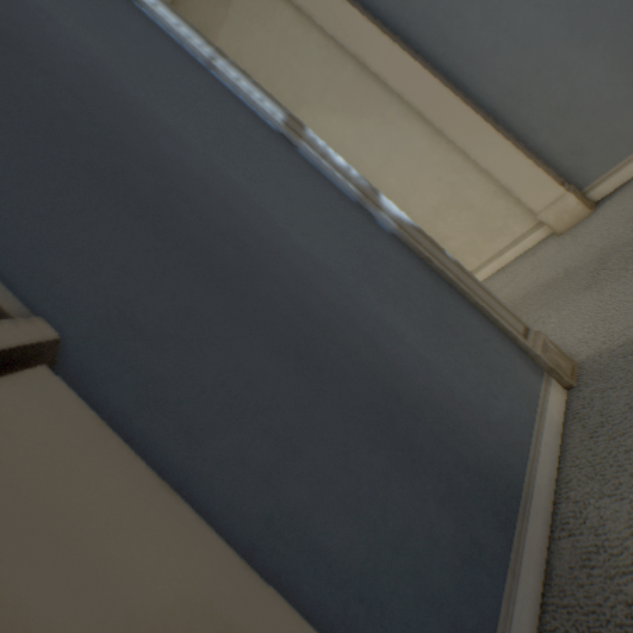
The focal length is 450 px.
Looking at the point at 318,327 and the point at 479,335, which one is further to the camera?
the point at 479,335

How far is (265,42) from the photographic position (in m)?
2.43

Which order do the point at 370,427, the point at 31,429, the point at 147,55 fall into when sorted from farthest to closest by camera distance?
the point at 147,55, the point at 370,427, the point at 31,429

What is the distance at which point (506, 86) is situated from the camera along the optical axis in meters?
2.08

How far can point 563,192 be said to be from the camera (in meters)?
2.15

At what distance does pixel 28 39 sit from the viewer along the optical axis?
0.94 m

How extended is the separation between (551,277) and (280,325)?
1488 millimetres

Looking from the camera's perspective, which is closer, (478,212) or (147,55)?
(147,55)

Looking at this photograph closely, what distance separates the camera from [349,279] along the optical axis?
3.61ft

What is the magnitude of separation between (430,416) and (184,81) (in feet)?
3.47

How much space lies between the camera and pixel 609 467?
1.03 meters

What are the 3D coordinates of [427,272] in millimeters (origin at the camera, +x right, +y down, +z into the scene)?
(304, -128, 1286)

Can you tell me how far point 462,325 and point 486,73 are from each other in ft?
4.83

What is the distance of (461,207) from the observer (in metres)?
2.50

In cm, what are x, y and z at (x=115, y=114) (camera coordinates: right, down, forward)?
(-47, -47, 97)

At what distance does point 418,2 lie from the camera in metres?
2.03

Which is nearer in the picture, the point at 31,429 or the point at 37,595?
the point at 37,595

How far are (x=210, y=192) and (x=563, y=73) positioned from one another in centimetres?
178

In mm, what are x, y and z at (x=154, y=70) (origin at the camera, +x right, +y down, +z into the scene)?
(-433, -659, 1115)

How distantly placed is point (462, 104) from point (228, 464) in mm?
2015

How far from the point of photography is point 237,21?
2430 millimetres

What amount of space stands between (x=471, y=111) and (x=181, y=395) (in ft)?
6.50

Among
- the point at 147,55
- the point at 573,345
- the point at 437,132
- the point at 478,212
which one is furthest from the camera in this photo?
the point at 478,212
